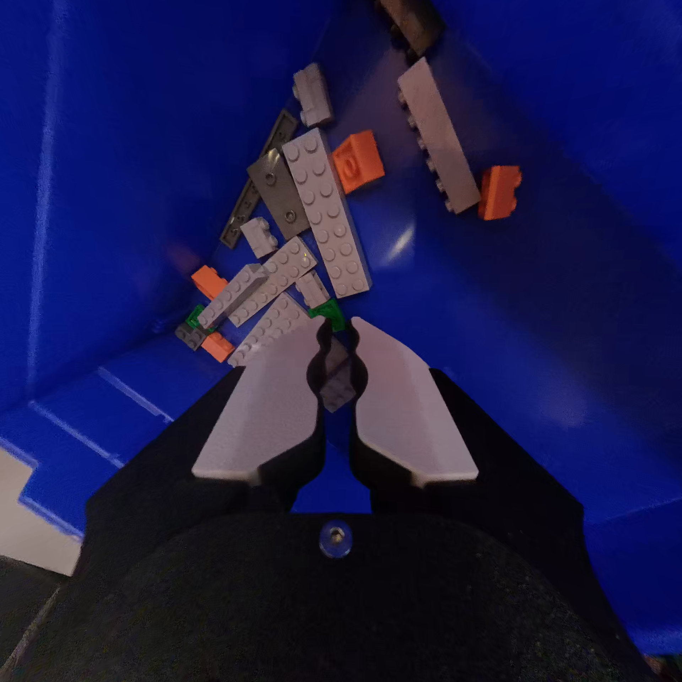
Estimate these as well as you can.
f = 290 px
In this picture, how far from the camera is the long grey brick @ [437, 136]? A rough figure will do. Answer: approximately 10cm
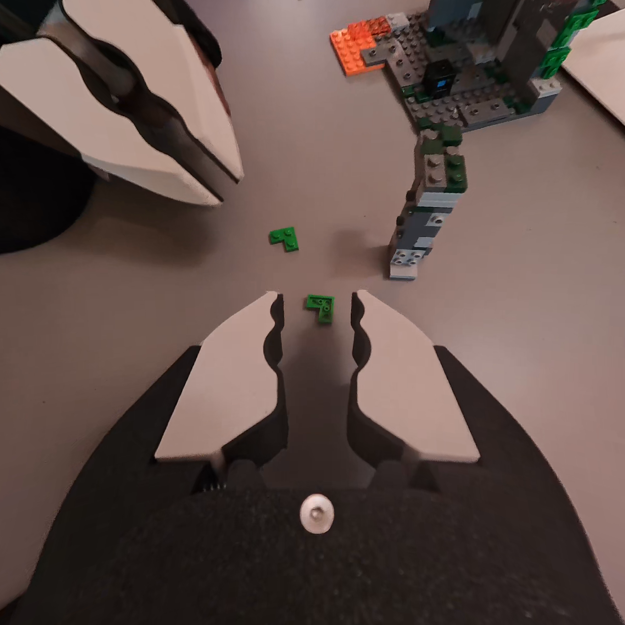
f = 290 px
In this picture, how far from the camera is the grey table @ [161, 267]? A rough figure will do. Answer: approximately 19cm
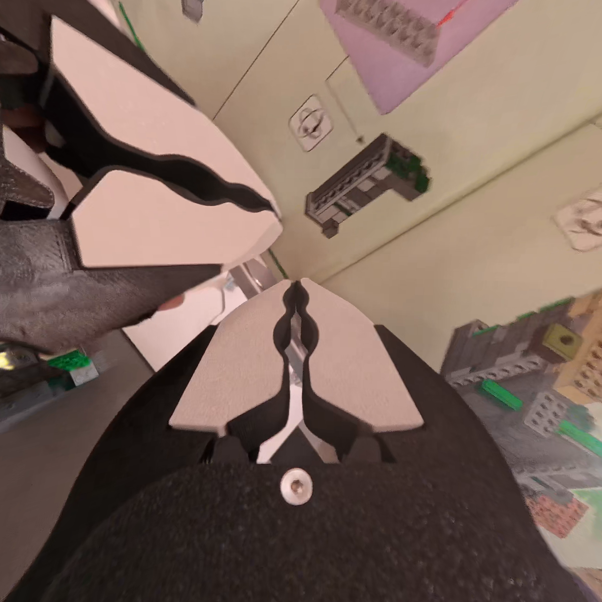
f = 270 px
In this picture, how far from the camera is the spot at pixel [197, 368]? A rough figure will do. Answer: approximately 8cm
